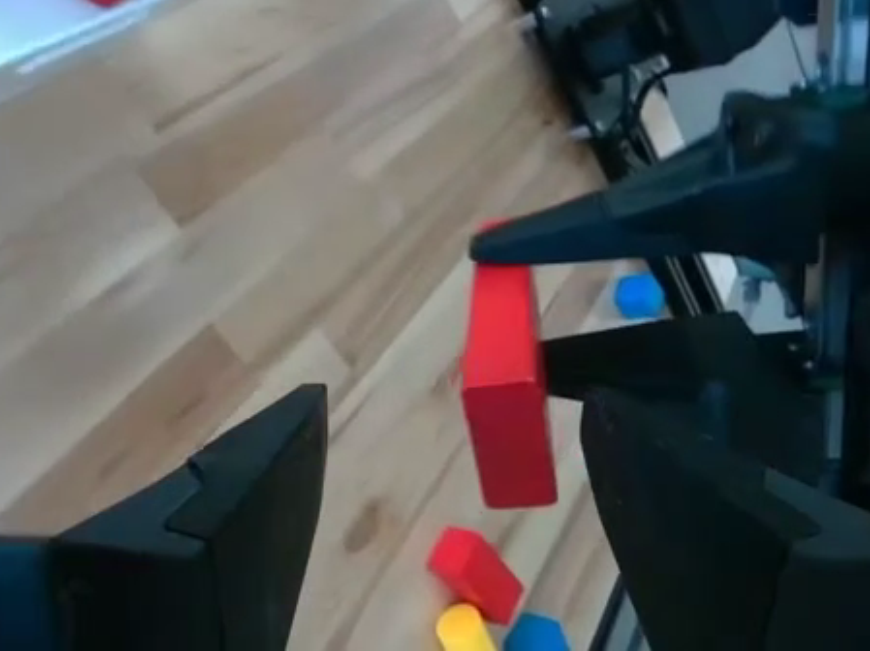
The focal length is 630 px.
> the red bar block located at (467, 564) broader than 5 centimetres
no
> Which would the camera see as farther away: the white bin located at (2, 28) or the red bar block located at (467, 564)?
the red bar block
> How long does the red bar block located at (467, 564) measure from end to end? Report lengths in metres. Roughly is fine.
0.07 metres
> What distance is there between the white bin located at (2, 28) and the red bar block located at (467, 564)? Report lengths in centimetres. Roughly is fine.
37 centimetres
